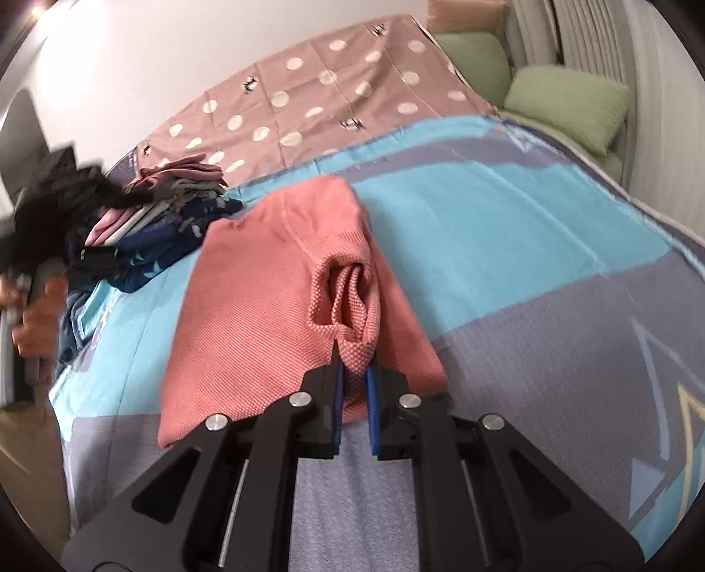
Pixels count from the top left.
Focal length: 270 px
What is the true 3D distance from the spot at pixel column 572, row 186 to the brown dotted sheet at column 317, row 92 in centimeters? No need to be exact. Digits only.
87
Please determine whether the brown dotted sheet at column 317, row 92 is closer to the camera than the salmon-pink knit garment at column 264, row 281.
no
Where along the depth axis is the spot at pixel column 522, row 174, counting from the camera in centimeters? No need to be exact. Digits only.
29
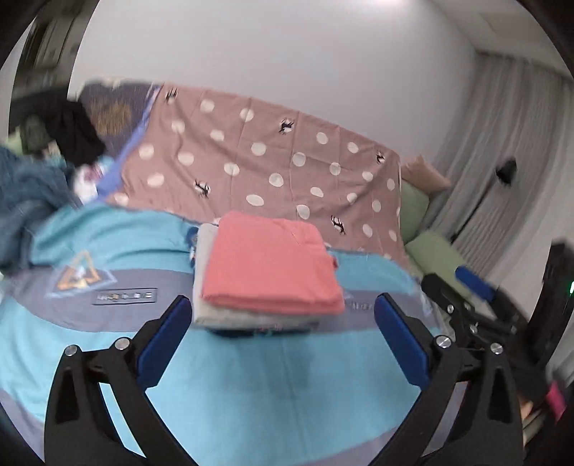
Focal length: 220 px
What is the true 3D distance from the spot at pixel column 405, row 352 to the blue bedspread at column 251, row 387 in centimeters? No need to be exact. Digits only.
27
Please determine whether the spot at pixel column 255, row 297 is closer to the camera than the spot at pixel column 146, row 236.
yes
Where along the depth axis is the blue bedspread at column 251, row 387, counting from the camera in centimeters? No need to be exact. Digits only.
26
